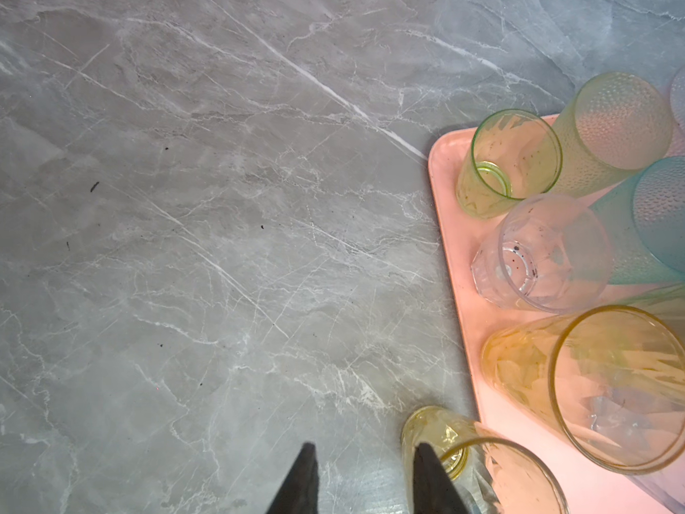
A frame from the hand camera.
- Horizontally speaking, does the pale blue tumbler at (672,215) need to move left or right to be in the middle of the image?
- Left
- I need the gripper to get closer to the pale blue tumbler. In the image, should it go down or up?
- Up
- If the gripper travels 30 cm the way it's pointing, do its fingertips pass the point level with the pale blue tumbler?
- Yes
